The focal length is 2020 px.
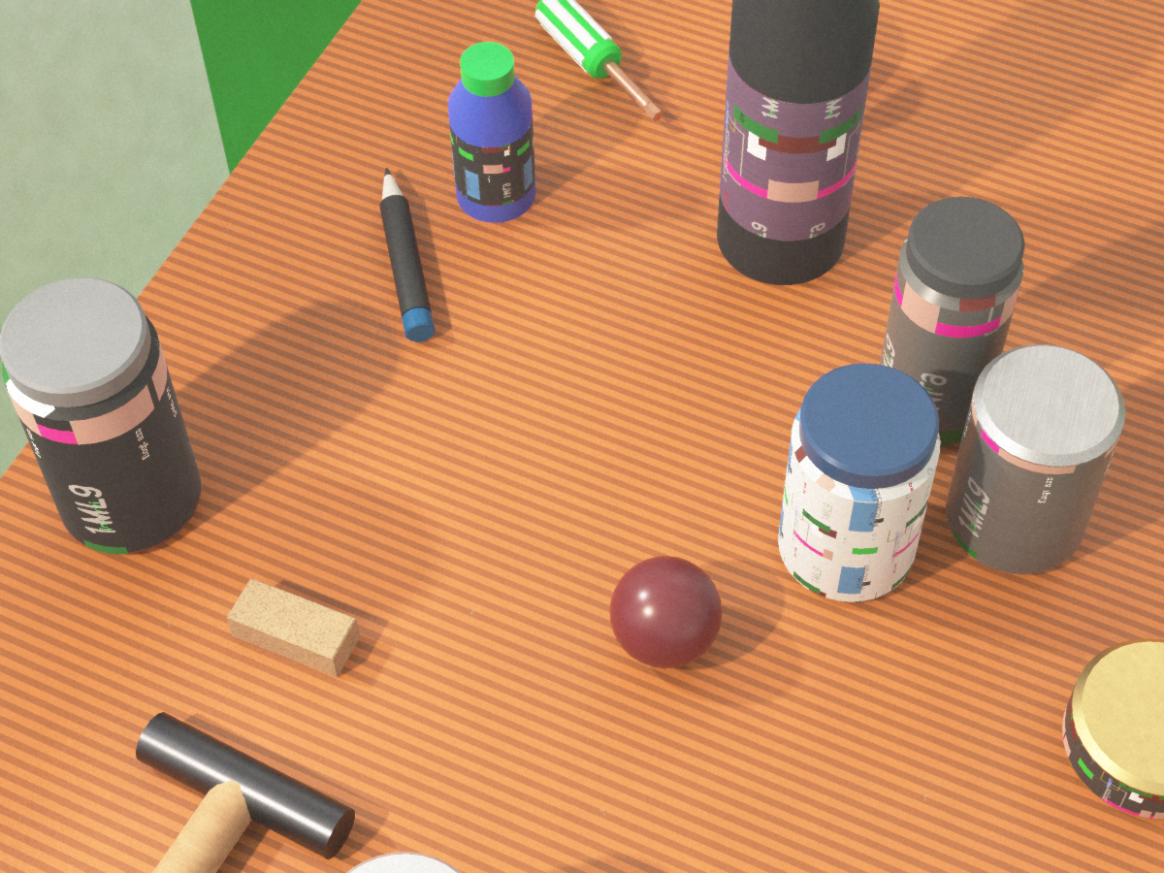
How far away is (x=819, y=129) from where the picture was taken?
42.11 inches

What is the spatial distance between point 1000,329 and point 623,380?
0.220 m

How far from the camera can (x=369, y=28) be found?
4.265 ft

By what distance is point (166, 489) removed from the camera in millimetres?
1044

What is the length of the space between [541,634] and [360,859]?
5.93 inches

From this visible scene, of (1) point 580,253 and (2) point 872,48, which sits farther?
(1) point 580,253

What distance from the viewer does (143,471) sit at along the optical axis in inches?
40.12

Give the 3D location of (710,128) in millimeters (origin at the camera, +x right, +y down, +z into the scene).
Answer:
(79, -190, 1247)

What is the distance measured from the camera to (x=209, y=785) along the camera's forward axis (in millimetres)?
977

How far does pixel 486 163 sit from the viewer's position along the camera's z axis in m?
1.163

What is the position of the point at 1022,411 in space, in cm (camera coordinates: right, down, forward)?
(21.6, -1.2, 98.8)

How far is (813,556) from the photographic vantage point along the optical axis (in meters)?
1.026

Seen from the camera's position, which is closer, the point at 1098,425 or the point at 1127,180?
the point at 1098,425

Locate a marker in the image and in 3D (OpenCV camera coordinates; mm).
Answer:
(405, 263), at (-102, -100, 1166)

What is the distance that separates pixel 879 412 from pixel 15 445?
1050mm

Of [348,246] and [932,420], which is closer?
[932,420]

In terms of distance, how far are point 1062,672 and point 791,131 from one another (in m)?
0.315

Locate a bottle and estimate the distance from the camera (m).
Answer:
(492, 136), 1.144 m

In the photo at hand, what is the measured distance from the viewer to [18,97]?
1615 mm
